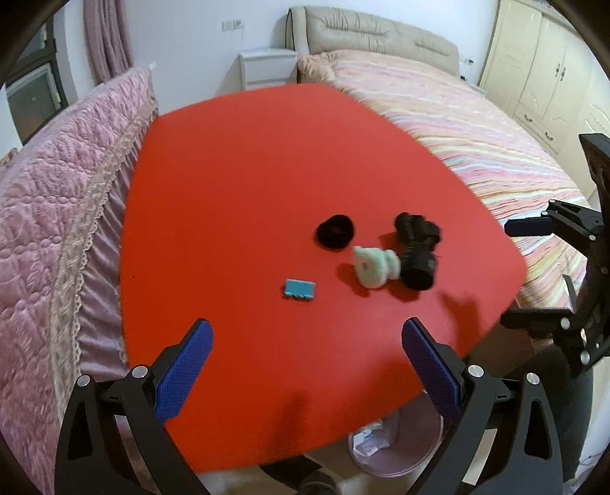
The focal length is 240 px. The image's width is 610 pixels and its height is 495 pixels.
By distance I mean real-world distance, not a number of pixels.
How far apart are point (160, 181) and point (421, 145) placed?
478mm

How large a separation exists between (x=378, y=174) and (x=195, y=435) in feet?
1.252

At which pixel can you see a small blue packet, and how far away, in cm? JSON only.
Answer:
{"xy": [299, 289], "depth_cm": 21.0}

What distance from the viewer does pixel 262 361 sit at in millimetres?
179

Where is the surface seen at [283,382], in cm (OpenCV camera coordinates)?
(-1.9, 10.1, 17.0)

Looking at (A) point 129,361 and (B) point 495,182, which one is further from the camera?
(B) point 495,182

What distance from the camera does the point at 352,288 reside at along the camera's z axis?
8.63 inches

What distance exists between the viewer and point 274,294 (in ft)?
0.699

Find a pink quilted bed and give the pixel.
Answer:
(50, 198)

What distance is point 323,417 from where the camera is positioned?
0.156 meters

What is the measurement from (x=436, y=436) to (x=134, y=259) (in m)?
0.615

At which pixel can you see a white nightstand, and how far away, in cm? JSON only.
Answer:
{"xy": [266, 68], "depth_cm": 112.5}

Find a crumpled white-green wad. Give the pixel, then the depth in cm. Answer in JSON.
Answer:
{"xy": [376, 265], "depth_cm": 20.2}

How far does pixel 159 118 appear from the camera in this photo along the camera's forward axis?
0.452 metres

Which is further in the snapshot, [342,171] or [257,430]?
[342,171]

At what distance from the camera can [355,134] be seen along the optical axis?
1.260 feet

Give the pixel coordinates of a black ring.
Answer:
(336,230)

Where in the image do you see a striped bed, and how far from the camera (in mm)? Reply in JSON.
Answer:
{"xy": [457, 126], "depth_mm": 649}

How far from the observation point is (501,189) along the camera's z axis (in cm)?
44.0

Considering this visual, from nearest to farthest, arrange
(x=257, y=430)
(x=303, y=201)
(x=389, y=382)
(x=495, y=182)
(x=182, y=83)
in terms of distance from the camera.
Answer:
1. (x=257, y=430)
2. (x=389, y=382)
3. (x=303, y=201)
4. (x=495, y=182)
5. (x=182, y=83)

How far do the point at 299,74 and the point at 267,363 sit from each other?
5.409 ft

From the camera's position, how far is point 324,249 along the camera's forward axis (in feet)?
0.795

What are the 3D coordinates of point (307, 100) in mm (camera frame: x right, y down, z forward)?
(0, -382, 477)
